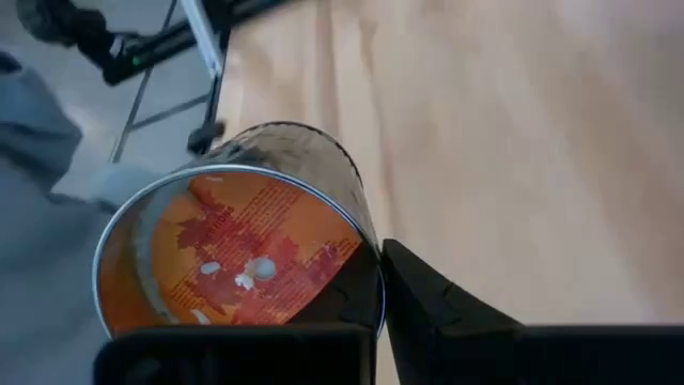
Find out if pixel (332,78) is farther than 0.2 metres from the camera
Yes.
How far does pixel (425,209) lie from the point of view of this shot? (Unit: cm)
Approx. 29 centimetres.
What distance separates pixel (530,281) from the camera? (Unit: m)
Approx. 0.23 metres.
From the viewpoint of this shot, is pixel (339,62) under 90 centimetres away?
Yes.
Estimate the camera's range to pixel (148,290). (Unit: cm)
Approx. 12 centimetres.
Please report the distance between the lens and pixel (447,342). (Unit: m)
Approx. 0.05 metres.
